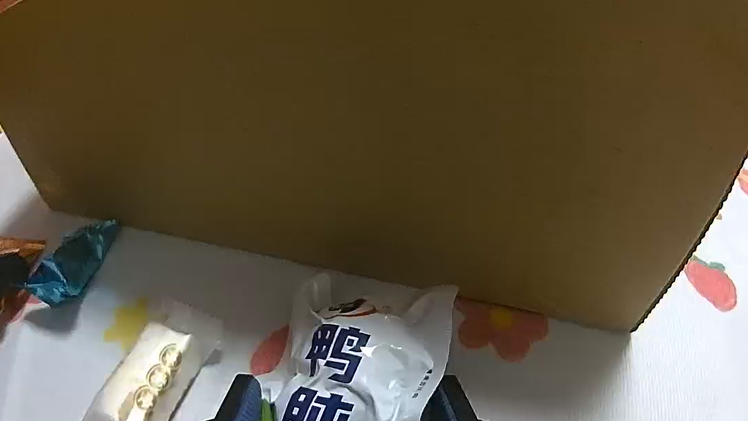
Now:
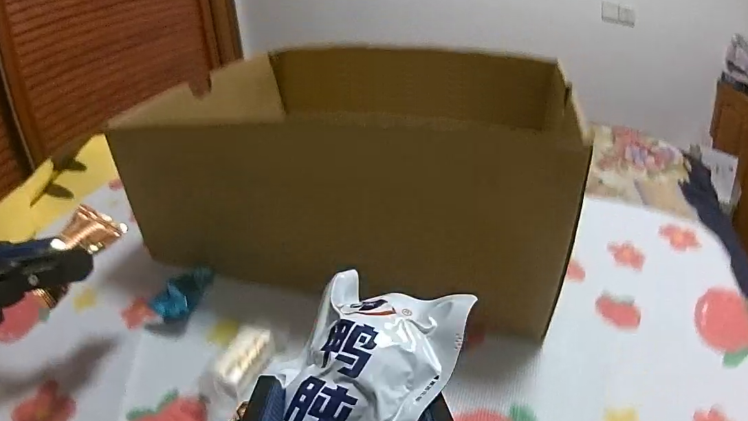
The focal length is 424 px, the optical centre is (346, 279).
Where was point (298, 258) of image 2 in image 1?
[234, 196]
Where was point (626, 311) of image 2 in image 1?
[720, 281]
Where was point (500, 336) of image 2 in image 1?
[573, 325]
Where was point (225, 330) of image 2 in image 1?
[129, 325]
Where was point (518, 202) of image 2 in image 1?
[668, 105]
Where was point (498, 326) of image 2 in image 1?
[572, 310]
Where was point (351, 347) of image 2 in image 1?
moved
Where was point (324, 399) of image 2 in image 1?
moved
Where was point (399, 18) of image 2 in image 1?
out of view
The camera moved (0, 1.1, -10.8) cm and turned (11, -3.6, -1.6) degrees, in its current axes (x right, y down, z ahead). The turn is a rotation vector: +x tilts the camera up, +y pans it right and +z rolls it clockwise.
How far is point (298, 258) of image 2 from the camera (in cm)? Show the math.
Same point in image 1: (234, 196)
Lens distortion: small
With the camera's turn undone = (234, 196) rotated by (-11, 3.6, 1.6) degrees = (265, 276)
Disparity in x = 265 - 298 = -33 px
Pixels from centre = 265 - 346 = -81 px
Depth = (focal length × move right - pixels from centre × move ahead) / disparity = (424 × 0 - (-81) × (-10.8)) / (-33) = (0 - 874.8) / (-33) = -874.8 / (-33) = 26.5 cm
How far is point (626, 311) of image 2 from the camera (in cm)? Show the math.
Same point in image 1: (720, 281)
Lens distortion: too large to triangulate
Depth by eye ≈ 23.6 cm
